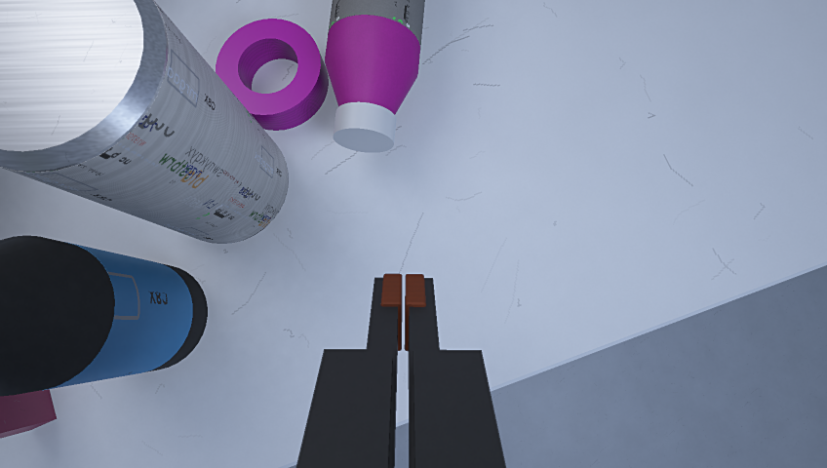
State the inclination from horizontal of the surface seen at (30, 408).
roughly 90 degrees
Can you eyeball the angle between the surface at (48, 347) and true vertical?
roughly 31 degrees
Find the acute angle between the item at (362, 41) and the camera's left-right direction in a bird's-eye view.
roughly 85 degrees
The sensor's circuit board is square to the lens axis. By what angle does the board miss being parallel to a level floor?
roughly 11 degrees
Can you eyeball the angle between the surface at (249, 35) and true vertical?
roughly 90 degrees
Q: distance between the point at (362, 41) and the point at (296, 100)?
roughly 5 centimeters
